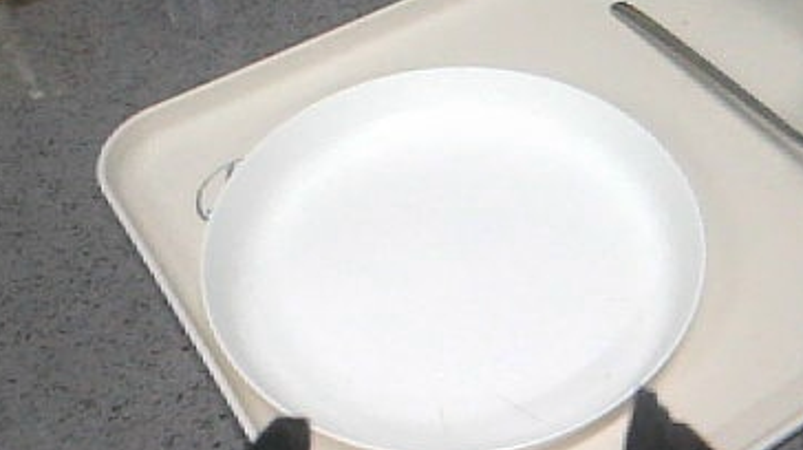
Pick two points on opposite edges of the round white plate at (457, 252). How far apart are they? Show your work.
Physical span ≈ 18.1 cm
Edges: (204, 264), (702, 264)
Apparent span = 702 - 204 = 498 px
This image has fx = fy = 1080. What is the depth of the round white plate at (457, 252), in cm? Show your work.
Depth = focal length × physical span / apparent span = 1080 × 18.1 / 498 = 39.3 cm
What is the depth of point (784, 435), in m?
0.354
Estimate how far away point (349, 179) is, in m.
0.439
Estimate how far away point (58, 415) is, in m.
0.377
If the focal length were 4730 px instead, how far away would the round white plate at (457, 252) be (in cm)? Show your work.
Depth = focal length × physical span / apparent span = 4730 × 18.1 / 498 = 171.9 cm
